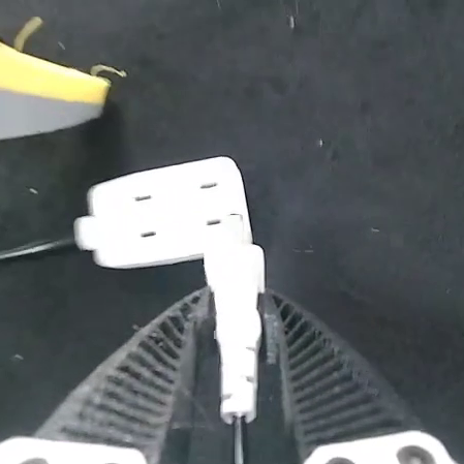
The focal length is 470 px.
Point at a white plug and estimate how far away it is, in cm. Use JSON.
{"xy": [158, 216], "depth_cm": 14.7}
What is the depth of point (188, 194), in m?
0.15
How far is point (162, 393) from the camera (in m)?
0.09
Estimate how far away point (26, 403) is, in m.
0.16
